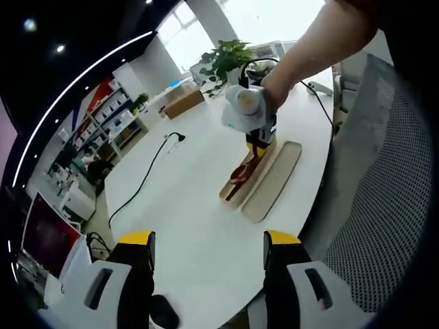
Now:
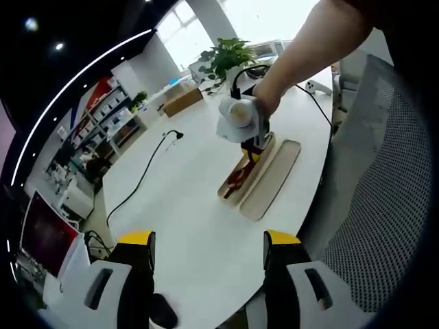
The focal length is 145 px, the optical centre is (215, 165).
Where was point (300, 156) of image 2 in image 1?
[301, 157]
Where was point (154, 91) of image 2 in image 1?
[156, 93]
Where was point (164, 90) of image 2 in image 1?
[165, 92]
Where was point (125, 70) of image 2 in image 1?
[126, 72]
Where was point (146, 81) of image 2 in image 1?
[147, 83]
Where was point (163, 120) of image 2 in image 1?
[165, 123]
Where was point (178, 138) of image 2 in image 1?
[179, 140]
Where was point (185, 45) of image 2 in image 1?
[186, 47]
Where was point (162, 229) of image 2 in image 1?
[162, 231]
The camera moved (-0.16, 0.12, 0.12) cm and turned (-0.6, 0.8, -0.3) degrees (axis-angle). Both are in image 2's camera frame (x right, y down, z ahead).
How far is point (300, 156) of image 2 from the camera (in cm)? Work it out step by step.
Match in image 1: (301, 157)
Lens distortion: too large to triangulate
Depth by eye ≈ 32.5 cm
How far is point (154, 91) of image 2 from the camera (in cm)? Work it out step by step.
Match in image 1: (156, 93)
Lens distortion: too large to triangulate
Depth by eye ≈ 436.5 cm
